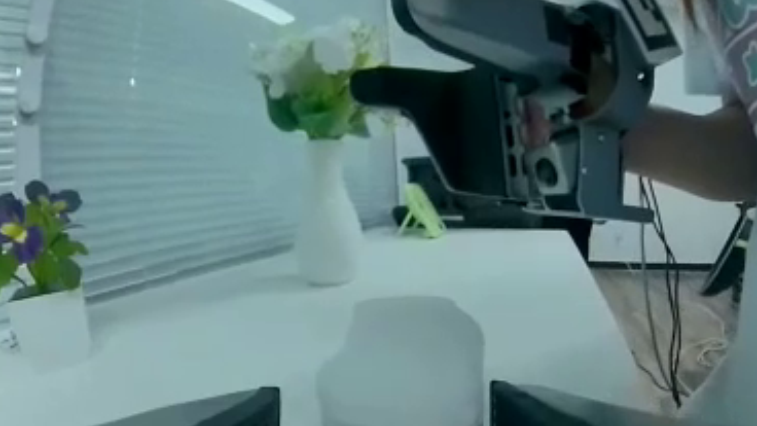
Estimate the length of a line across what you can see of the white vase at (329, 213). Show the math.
Physical span ≈ 7.4 cm
Endpoints: (301, 213), (354, 213)
Span in the image = 354 - 301 = 53 px
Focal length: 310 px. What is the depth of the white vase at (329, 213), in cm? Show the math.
Depth = focal length · physical span / span in the image = 310 · 7.4 / 53 = 43.3 cm
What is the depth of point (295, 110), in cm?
36.3
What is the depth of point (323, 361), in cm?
22.9
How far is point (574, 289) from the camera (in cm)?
35.3
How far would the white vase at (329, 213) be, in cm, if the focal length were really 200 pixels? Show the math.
Depth = focal length · physical span / span in the image = 200 · 7.4 / 53 = 27.9 cm
